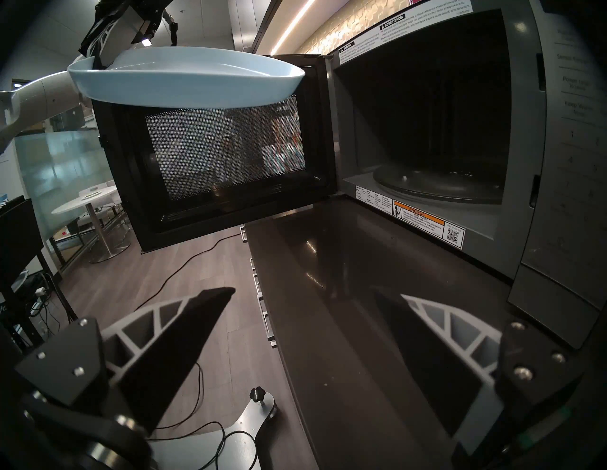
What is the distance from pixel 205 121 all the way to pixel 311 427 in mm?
441

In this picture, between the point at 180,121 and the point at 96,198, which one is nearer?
the point at 180,121

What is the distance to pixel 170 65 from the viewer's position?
0.210m

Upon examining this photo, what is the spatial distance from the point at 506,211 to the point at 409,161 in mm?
378

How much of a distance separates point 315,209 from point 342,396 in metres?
0.378

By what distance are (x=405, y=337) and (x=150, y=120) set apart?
0.445m

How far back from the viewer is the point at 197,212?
1.380ft

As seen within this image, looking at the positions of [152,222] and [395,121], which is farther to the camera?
[395,121]

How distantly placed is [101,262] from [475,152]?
3375 millimetres

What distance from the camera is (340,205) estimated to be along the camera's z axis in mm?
493

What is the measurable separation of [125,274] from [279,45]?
2360 mm

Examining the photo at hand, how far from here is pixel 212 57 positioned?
0.224 m

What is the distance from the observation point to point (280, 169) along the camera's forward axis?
471 millimetres

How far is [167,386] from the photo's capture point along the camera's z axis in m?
0.063

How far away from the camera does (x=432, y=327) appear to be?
71 millimetres

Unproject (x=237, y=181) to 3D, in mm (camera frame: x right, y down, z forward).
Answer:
(-123, -93, 441)

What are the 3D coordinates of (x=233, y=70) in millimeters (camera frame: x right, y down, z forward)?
(-70, -168, 225)

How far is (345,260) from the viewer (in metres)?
0.309

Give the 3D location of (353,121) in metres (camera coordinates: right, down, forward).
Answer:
(0.113, -0.232, 0.481)

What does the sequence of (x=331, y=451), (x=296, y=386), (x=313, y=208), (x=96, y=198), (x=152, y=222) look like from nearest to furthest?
(x=331, y=451) → (x=296, y=386) → (x=152, y=222) → (x=313, y=208) → (x=96, y=198)

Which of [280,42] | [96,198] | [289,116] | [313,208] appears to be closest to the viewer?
[289,116]

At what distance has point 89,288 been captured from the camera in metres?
1.886

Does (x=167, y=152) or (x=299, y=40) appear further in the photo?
(x=299, y=40)
